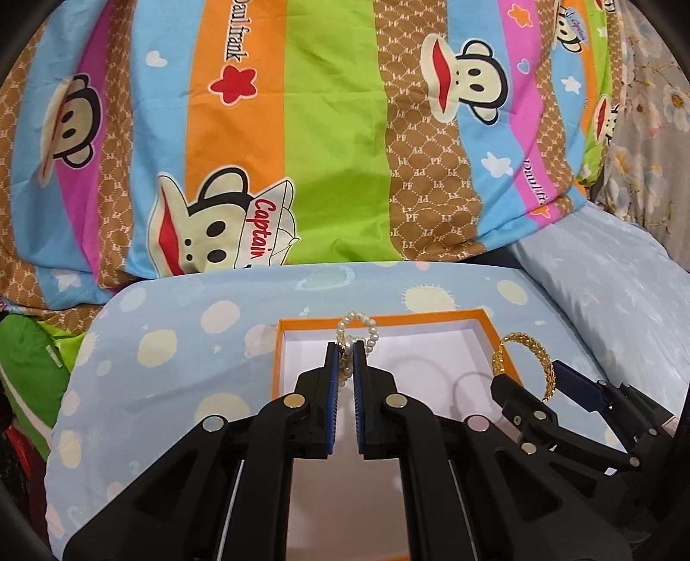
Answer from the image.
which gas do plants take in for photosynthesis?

Carbon dioxide

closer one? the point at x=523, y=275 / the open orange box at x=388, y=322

The open orange box at x=388, y=322.

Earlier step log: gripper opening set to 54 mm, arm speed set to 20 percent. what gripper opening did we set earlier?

54 mm

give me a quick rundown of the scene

Two dark grippers reach in over a shallow white tray or box with an orange rim, one holding a beaded loop and the other a gold ring-shaped piece. The box sits on a spotted light blue surface. Behind it is a brightly striped cloth with cartoon monkeys, and there's floral fabric at the right.

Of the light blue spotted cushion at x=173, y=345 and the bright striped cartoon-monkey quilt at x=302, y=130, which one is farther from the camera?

The bright striped cartoon-monkey quilt.

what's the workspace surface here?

A light blue padded surface with pale spots, with colourful fabric hanging or draped behind it.

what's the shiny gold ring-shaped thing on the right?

A gold bracelet or bangle.

